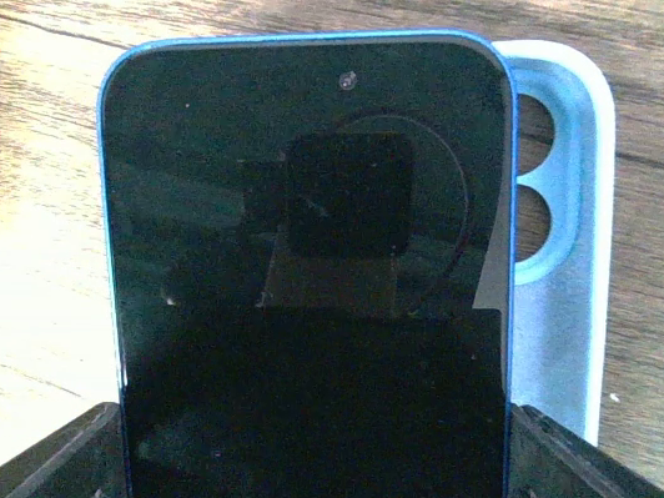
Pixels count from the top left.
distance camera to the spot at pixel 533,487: 7.2 cm.
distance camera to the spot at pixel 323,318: 8.7 cm.
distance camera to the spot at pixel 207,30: 11.1 cm.
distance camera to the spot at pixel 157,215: 8.6 cm.
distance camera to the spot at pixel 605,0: 9.3 cm.
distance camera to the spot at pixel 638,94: 9.4 cm.
